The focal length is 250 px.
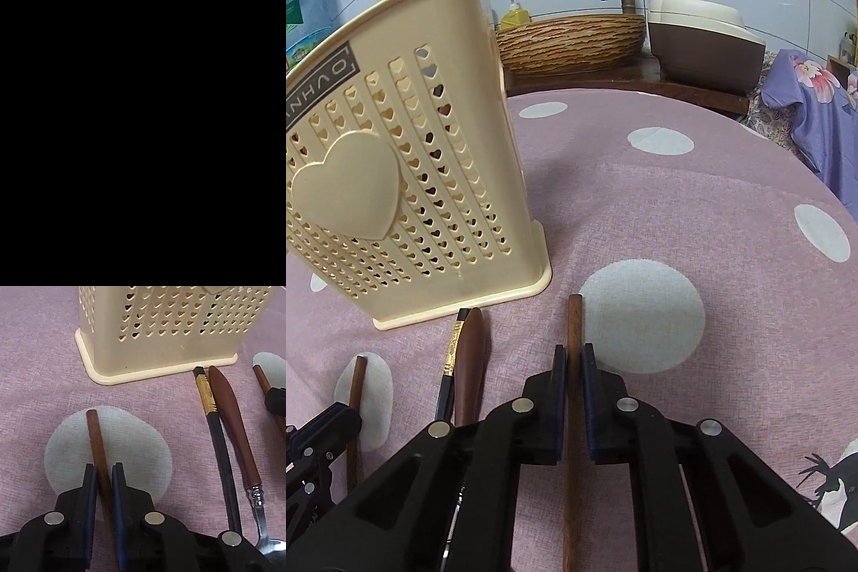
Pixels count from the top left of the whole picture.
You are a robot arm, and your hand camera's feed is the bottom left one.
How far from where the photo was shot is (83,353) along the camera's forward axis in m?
0.166

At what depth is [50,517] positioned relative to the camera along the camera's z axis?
0.075 m

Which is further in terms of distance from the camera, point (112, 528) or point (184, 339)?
point (184, 339)

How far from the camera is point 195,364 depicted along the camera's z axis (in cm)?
18.3

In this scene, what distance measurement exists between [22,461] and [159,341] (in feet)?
0.355

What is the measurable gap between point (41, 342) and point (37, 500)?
4.69 inches

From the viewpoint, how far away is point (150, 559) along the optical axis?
6.7cm

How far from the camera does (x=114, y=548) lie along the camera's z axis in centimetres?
11.3

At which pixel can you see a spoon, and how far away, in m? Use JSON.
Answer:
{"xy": [245, 452], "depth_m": 0.150}

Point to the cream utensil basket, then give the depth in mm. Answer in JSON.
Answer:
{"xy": [185, 299], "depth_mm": 122}

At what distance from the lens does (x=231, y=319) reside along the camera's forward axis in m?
0.152

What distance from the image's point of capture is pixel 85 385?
0.158m

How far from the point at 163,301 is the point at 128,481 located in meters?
0.098

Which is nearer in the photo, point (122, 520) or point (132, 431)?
point (122, 520)

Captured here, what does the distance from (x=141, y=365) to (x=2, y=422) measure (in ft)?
0.317

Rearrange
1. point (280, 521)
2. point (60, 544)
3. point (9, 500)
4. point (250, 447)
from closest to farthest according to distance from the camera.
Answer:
point (60, 544), point (9, 500), point (280, 521), point (250, 447)

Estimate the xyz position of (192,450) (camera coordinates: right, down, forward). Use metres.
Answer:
(0.030, 0.013, 0.150)

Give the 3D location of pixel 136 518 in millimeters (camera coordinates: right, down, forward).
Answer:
(-1, 31, 83)

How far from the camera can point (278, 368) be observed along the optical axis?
217 millimetres
